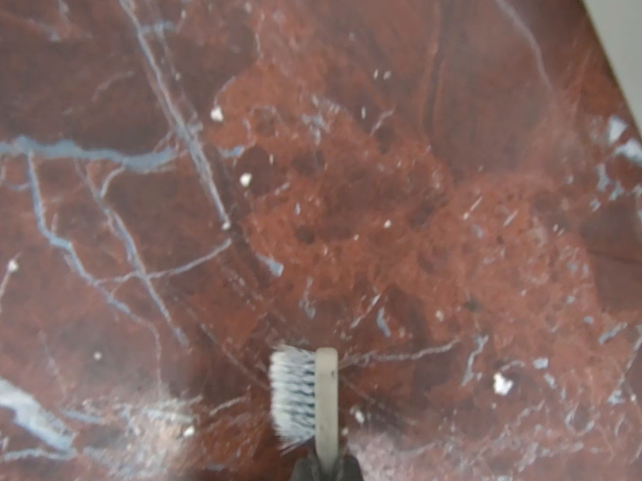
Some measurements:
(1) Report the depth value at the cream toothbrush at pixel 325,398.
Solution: roughly 9.2 centimeters
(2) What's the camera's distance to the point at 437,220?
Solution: roughly 9.6 centimeters
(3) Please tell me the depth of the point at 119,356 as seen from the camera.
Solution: roughly 8.9 centimeters
